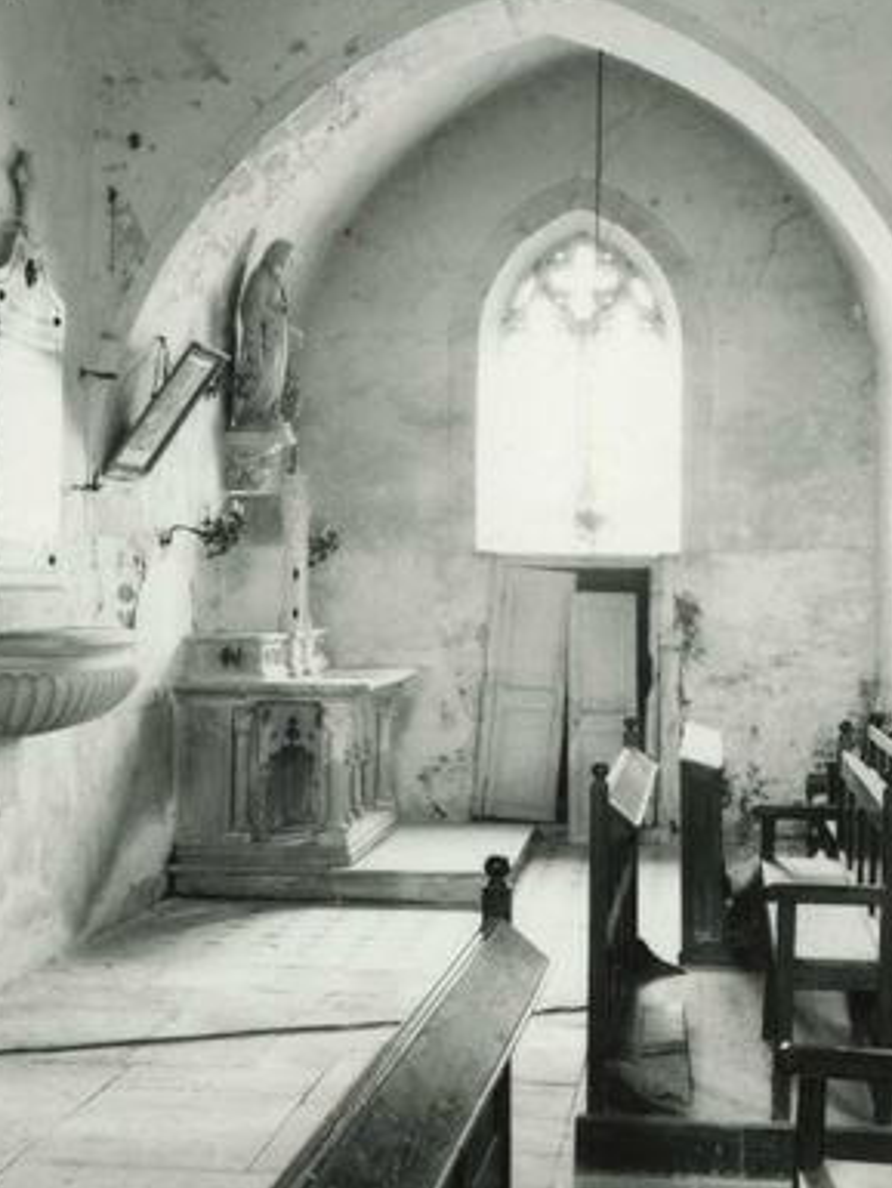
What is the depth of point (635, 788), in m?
6.434
